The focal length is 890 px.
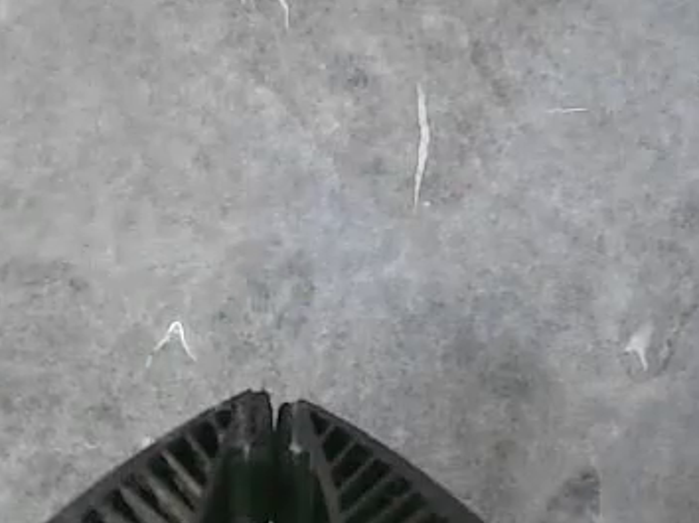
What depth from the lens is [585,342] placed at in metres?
0.172

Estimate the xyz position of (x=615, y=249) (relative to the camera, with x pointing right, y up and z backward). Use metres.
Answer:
(0.052, 0.002, -0.178)

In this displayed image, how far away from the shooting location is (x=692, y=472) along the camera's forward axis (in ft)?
0.531

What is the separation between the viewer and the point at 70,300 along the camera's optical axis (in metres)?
0.185

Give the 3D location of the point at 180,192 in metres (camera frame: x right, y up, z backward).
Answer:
(-0.036, 0.015, -0.192)

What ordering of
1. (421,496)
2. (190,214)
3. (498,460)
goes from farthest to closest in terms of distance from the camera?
1. (190,214)
2. (498,460)
3. (421,496)

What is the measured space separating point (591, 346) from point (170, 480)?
0.303ft

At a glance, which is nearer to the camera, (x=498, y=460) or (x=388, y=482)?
(x=388, y=482)

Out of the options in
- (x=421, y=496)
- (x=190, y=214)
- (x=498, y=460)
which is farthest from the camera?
(x=190, y=214)

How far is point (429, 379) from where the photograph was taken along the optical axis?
0.172 meters

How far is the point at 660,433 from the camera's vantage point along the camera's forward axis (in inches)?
6.49

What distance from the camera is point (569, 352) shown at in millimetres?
172

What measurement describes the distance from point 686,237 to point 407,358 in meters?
0.059

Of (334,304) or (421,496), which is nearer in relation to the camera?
(421,496)

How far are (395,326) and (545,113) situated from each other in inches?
2.21

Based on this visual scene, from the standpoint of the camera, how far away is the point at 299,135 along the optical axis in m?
0.194

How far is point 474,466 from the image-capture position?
16.6cm

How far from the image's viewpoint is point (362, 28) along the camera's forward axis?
20.3cm

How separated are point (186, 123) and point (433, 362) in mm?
77

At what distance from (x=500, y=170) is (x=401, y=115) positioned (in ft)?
0.081

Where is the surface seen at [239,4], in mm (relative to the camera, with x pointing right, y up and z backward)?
(-25, 60, -208)

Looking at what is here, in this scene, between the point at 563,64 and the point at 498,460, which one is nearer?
the point at 498,460

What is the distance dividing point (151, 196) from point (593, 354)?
97 millimetres
